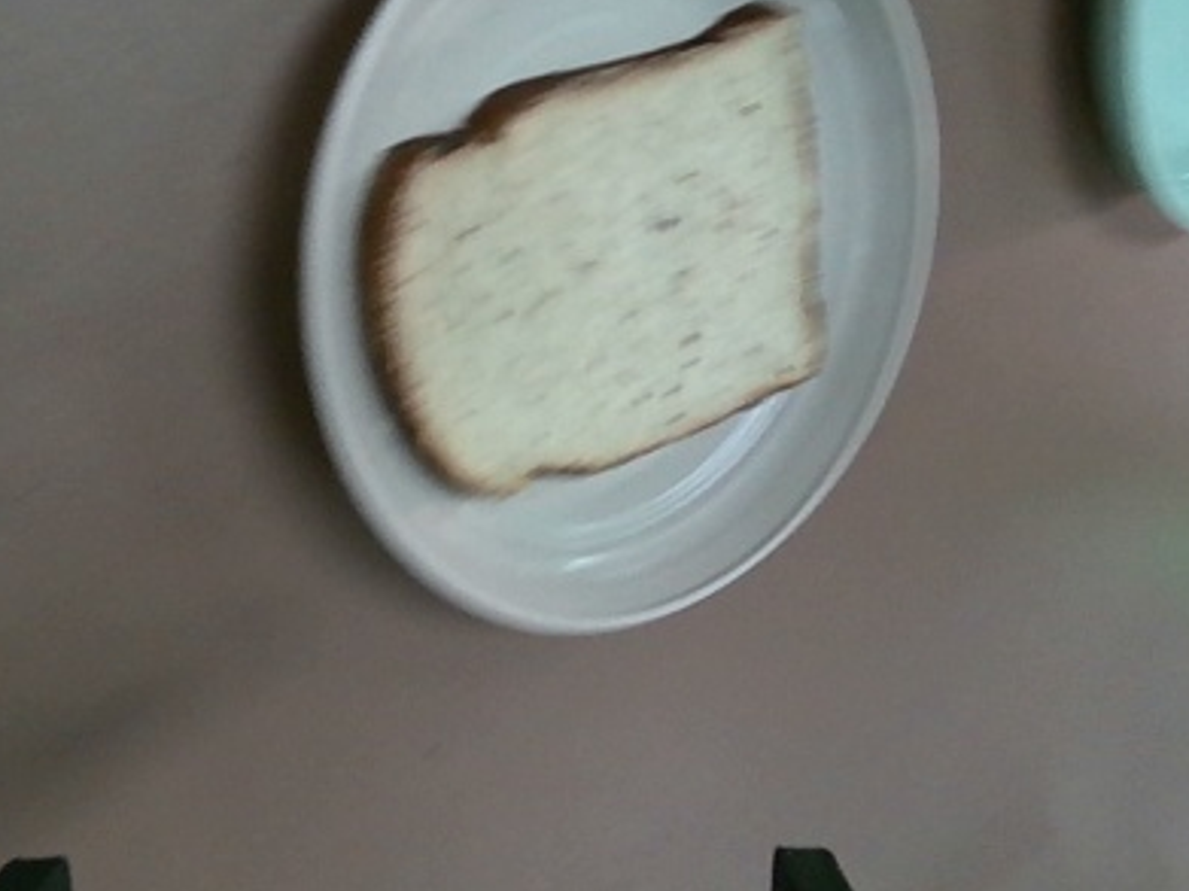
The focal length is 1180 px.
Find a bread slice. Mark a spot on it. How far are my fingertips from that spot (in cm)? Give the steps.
Where the fingertips would meet: at (431, 875), depth ≈ 16.4 cm
Bread slice: at (594, 263), depth ≈ 29.8 cm
Forward = object depth - fingertip depth = 29.8 - 16.4 = 13.4 cm
Right of the fingertips ≈ 3.3 cm
Down from the fingertips ≈ -10.4 cm
Total distance = sqrt(forward^2 + right^2 + down^2) = sqrt(13.4^2 + 3.3^2 + (-10.4)^2) = 17.3 cm
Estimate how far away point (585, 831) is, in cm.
37.4
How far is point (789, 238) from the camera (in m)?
0.337
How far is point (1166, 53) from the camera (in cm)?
43.7
